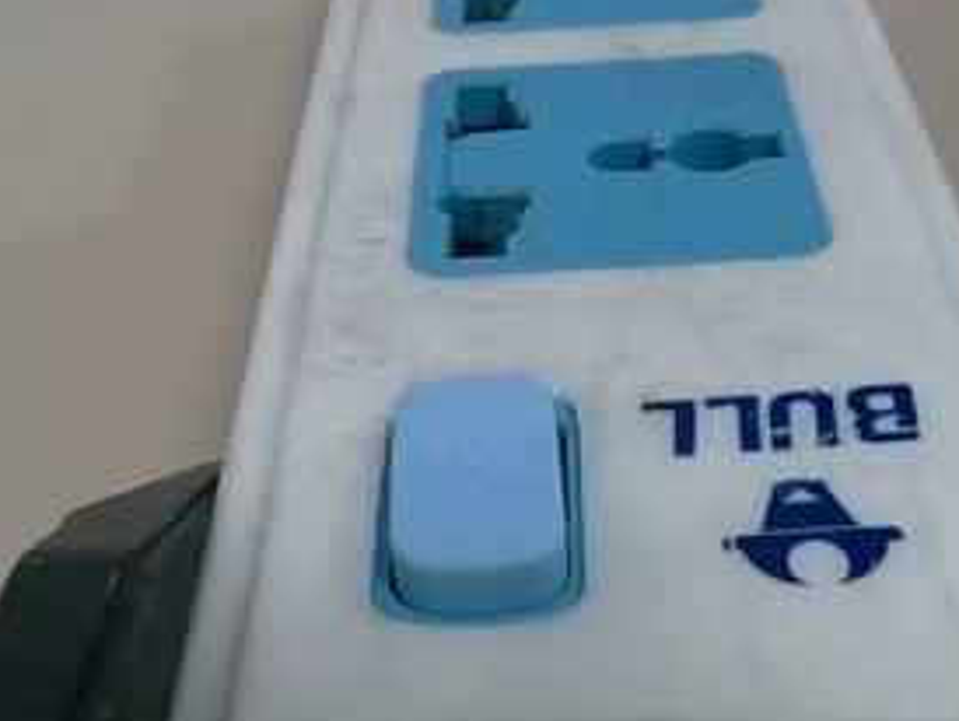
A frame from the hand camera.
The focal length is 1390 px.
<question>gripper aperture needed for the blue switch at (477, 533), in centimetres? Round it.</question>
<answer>Around 1 centimetre across.</answer>
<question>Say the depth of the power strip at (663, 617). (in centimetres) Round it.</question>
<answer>It's about 8 centimetres away.</answer>
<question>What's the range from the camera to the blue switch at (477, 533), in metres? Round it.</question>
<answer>0.08 metres or so.</answer>
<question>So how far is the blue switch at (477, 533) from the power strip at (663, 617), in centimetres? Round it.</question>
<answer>The distance is about 1 centimetre.</answer>
